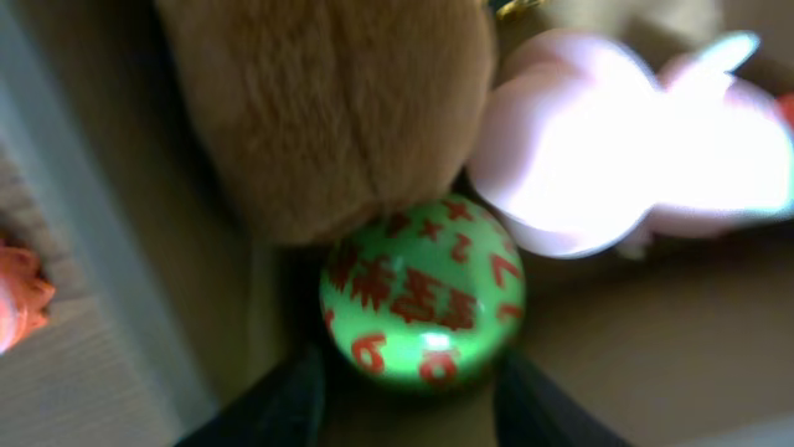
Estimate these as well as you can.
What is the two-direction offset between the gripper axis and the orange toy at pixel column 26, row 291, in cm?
The sideways and vertical offset from the gripper's axis to the orange toy at pixel column 26, row 291 is 14.9 centimetres left and 2.2 centimetres down.
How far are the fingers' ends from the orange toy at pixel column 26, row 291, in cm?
Around 16.2 centimetres to the orange toy at pixel column 26, row 291.
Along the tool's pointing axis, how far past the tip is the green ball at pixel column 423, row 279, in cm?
1.5 centimetres more.
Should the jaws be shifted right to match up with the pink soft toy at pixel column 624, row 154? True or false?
true
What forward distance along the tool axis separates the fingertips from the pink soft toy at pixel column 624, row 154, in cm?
The pink soft toy at pixel column 624, row 154 is 3.1 centimetres ahead.
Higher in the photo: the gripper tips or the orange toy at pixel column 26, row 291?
In the photo, the orange toy at pixel column 26, row 291 appears higher than the gripper tips.
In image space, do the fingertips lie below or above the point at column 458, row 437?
The fingertips appear above the point at column 458, row 437 in the picture.
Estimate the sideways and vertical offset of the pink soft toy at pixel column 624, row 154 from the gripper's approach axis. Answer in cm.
To line the gripper up with the pink soft toy at pixel column 624, row 154 in its own frame, it should move 5.9 centimetres right and 4.3 centimetres up.
